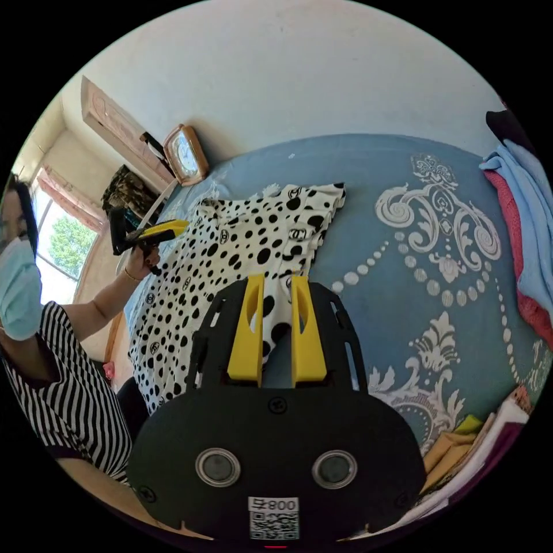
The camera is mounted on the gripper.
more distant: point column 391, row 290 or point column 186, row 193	Point column 186, row 193
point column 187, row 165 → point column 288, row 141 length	71.0 cm
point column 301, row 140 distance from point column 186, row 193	75.6 cm
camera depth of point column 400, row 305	17.0 cm
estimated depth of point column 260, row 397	4.6 cm
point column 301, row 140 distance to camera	45.8 cm
